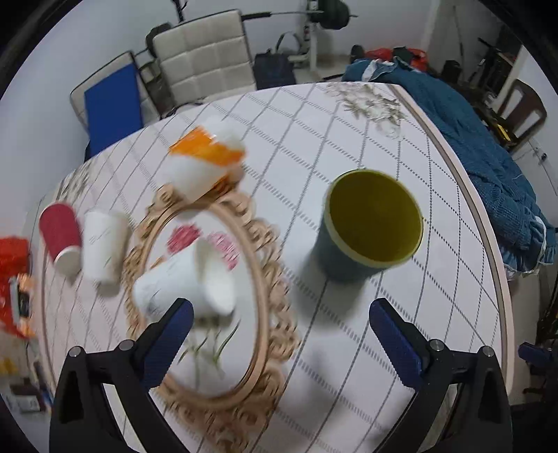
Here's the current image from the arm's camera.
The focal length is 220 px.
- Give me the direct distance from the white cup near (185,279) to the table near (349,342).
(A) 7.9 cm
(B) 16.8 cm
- B
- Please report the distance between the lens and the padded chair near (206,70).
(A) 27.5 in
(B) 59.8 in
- A
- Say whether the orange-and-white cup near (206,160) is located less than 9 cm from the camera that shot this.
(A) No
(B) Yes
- A
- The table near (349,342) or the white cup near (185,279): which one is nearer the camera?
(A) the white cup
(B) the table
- A
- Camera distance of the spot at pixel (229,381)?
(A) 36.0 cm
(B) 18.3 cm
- B
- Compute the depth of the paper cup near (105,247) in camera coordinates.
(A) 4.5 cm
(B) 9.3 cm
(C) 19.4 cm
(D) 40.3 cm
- C
